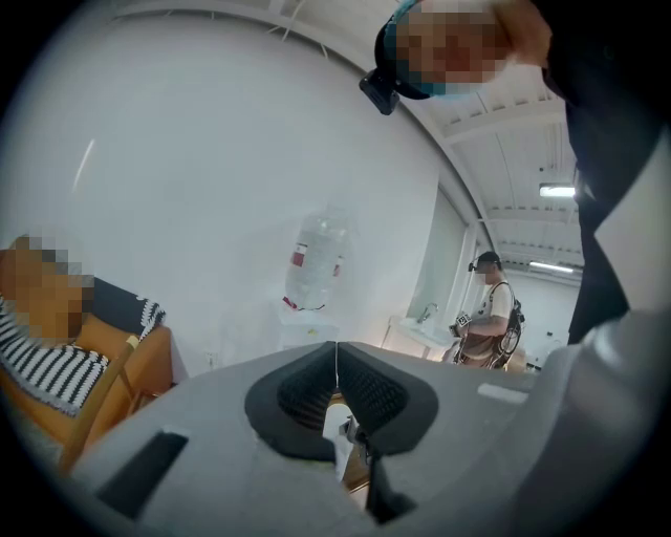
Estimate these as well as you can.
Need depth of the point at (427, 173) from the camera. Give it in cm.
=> 142.2 cm
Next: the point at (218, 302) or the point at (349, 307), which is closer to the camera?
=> the point at (218, 302)
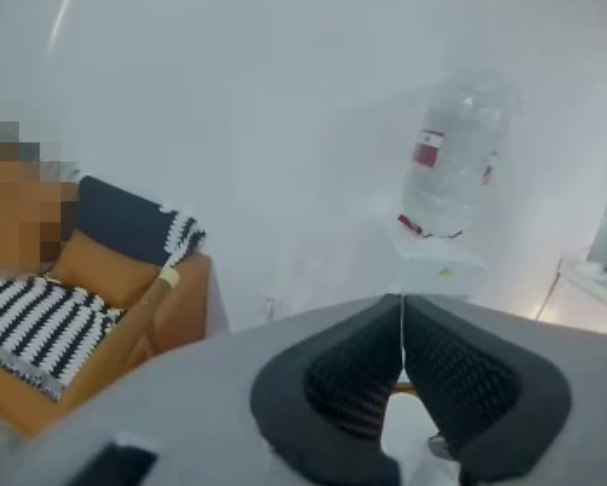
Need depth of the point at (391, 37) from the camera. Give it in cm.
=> 65.0 cm
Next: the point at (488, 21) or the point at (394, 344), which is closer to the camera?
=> the point at (394, 344)
